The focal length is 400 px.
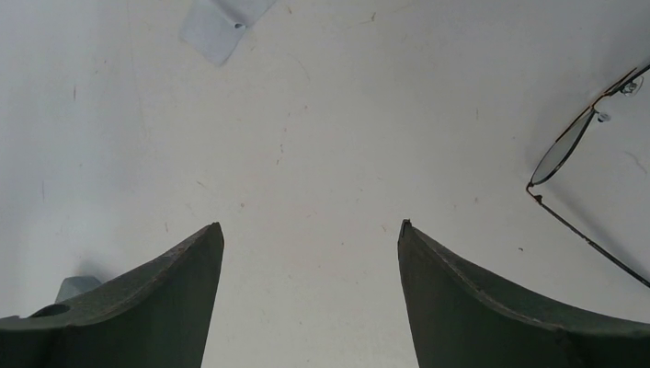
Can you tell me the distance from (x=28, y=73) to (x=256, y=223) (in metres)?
0.47

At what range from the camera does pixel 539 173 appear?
0.29 metres

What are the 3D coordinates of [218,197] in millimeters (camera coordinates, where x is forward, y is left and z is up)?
(406, 110, -14)

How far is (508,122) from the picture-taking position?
0.30 metres

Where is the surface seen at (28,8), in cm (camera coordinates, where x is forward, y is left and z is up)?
(59.4, 45.6, 27.0)

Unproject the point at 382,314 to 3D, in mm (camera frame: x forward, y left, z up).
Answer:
(326, -47, -107)

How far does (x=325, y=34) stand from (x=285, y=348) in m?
0.29

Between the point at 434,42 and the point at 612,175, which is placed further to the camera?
the point at 434,42

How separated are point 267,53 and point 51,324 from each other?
36.8 cm

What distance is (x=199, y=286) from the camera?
0.387 ft

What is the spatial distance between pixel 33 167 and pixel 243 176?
0.37 metres

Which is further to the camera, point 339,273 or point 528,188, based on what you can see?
point 339,273

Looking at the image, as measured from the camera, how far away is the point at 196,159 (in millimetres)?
423

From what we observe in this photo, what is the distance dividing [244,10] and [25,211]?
431 mm

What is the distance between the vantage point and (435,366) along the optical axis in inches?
4.22

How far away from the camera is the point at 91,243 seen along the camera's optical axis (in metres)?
0.48

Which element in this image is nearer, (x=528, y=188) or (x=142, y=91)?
(x=528, y=188)

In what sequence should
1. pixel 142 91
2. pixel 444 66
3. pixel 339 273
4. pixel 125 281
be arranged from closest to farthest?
pixel 125 281 < pixel 444 66 < pixel 339 273 < pixel 142 91

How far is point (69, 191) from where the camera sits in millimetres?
510

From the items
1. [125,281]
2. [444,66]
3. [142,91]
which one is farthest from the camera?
[142,91]

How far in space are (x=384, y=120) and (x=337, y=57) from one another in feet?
0.25

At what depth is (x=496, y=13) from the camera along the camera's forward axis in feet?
1.02

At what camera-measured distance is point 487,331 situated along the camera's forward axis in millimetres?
76
